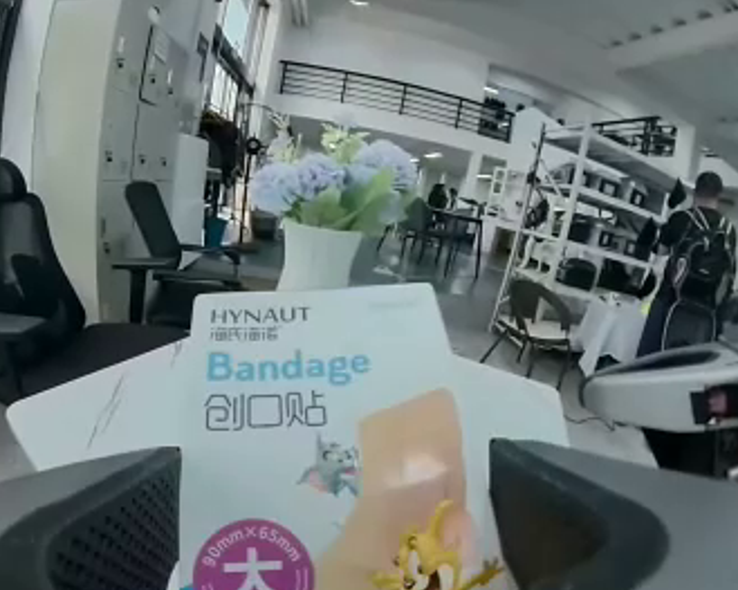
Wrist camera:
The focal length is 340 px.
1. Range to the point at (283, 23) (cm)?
Around 412.9 centimetres.
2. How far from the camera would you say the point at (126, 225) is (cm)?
It's 156.4 centimetres away.
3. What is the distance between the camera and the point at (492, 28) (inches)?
Estimated at 93.0 inches.
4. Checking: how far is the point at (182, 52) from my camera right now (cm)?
Approximately 171.3 centimetres.
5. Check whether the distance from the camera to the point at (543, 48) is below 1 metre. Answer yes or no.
No
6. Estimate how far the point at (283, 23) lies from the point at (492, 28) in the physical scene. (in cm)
My estimate is 340.9 centimetres.
